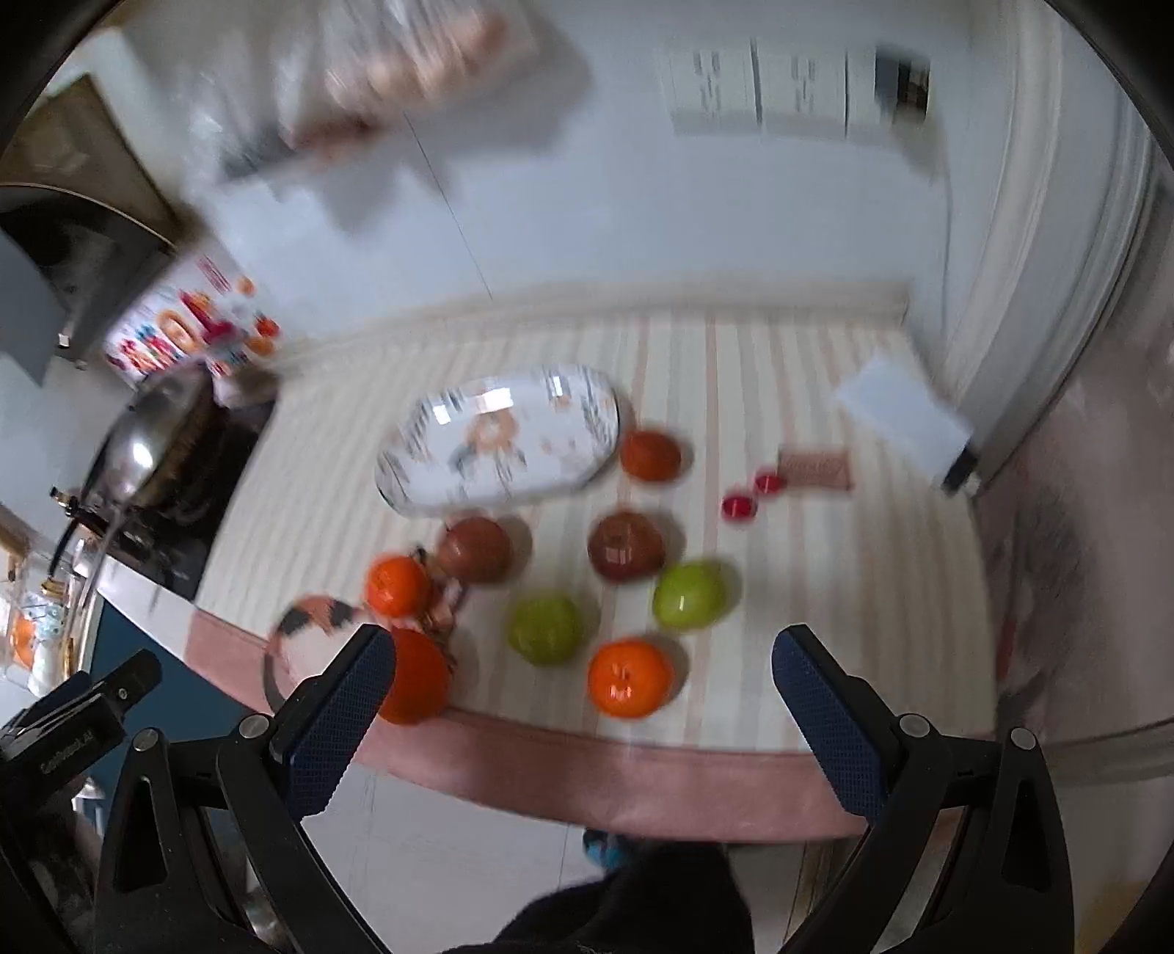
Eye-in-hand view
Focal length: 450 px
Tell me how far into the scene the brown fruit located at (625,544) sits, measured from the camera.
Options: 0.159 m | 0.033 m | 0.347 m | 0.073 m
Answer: 0.347 m
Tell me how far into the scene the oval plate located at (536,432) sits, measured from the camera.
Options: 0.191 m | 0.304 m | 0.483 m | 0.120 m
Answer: 0.483 m
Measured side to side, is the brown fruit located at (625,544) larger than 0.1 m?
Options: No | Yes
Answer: No
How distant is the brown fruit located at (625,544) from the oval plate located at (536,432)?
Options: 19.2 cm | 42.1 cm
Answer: 19.2 cm
